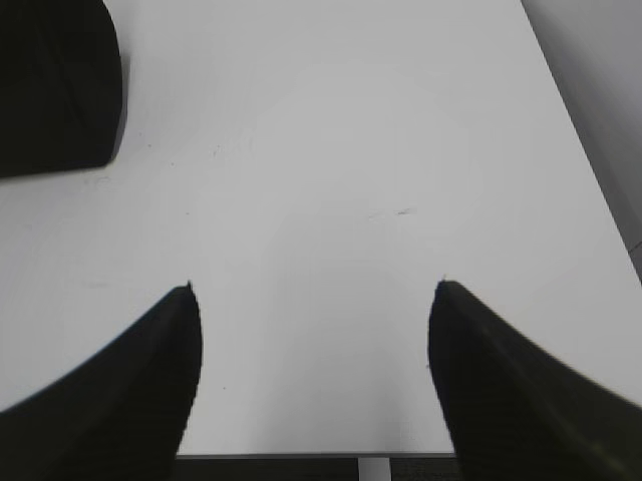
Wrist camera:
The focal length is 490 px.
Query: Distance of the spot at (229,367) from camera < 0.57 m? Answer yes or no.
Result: Yes
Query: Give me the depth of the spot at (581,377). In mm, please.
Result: 80 mm
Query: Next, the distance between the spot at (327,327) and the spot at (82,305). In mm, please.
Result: 168 mm
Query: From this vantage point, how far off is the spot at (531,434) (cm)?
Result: 7.1 cm
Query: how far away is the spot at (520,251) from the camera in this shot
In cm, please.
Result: 37.5 cm
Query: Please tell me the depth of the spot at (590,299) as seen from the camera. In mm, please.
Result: 355 mm
